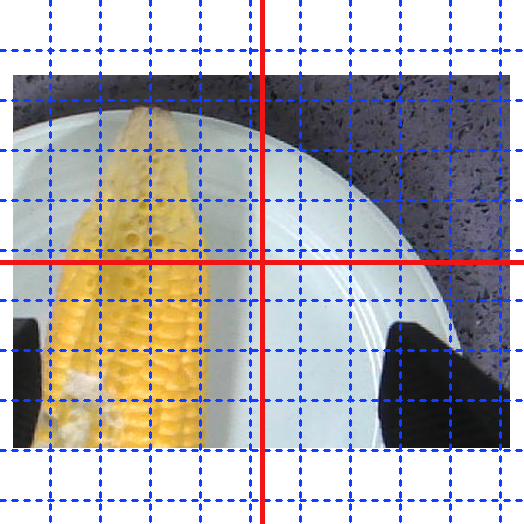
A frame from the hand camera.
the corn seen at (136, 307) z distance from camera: 5.7 in
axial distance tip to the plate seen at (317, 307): 2.5 in
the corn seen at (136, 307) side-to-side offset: 0.7 in to the left
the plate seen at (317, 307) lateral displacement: 1.2 in to the right
